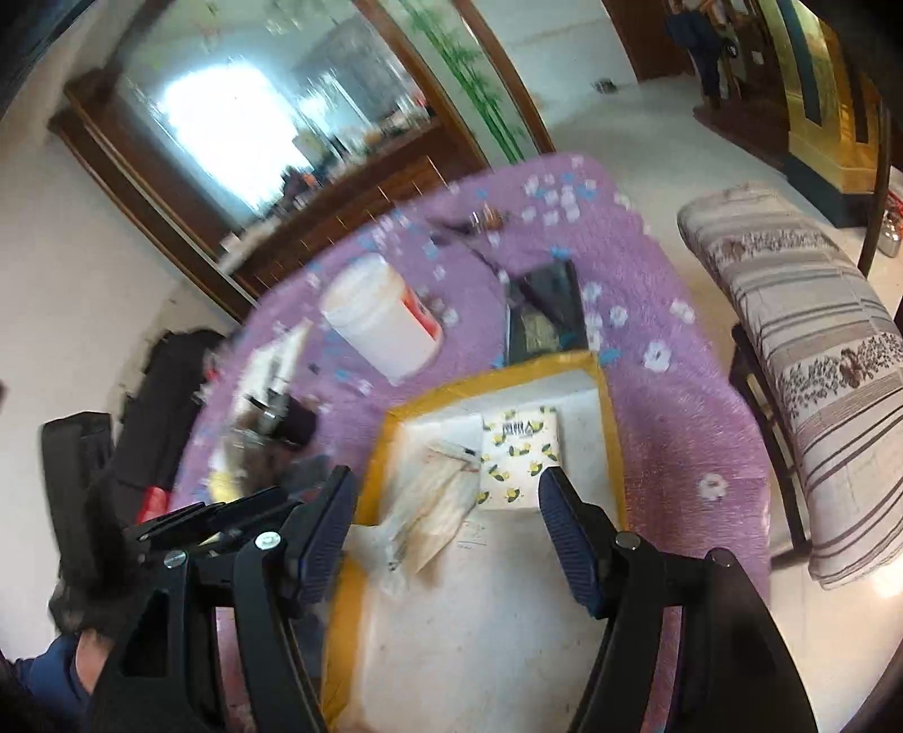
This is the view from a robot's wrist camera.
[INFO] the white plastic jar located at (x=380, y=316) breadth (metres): 0.081
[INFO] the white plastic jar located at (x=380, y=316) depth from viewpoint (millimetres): 309
